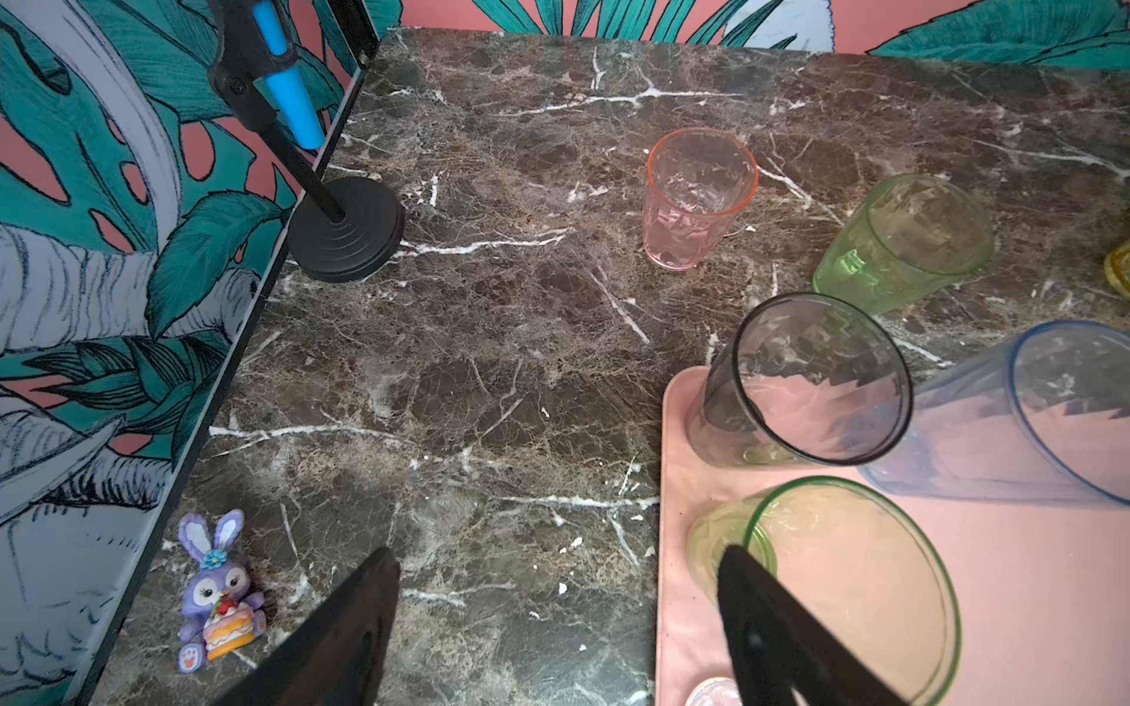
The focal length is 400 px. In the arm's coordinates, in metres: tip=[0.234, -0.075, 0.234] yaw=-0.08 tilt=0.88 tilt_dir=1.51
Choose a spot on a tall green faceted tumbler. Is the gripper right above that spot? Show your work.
Tall green faceted tumbler: at (912, 241)
Where the gripper would land: (554, 540)
Offset right in the image ≈ 0.293 m
Offset up in the image ≈ 0.204 m
Image right, in the arm's axes = (cos(yaw), sin(yaw)) = (cos(-0.08), sin(-0.08)) = (0.997, -0.080)
Image up, in the arm's axes = (-sin(yaw), cos(yaw)) = (0.080, 0.997)
Move = offset right × image right + offset up × image up = 0.293 × (0.997, -0.080) + 0.204 × (0.080, 0.997) = (0.308, 0.180) m
Goal = tip + move = (0.234, -0.075) + (0.308, 0.180) = (0.542, 0.105) m
Length of the move = √(0.308² + 0.180²) = 0.357 m
Lined up (within 0.02 m)? 0.357 ≥ 0.02, so no
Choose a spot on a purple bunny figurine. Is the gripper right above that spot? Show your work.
Purple bunny figurine: at (221, 611)
Where the gripper would land: (554, 540)
Offset right in the image ≈ -0.222 m
Offset up in the image ≈ -0.039 m
Image right, in the arm's axes = (cos(yaw), sin(yaw)) = (cos(-0.08), sin(-0.08)) = (0.997, -0.080)
Image up, in the arm's axes = (-sin(yaw), cos(yaw)) = (0.080, 0.997)
Move = offset right × image right + offset up × image up = -0.222 × (0.997, -0.080) + (-0.039) × (0.080, 0.997) = (-0.224, -0.021) m
Goal = tip + move = (0.234, -0.075) + (-0.224, -0.021) = (0.010, -0.096) m
Length of the move = √((-0.224)² + (-0.021)²) = 0.225 m
Lined up (within 0.02 m)? 0.225 ≥ 0.02, so no
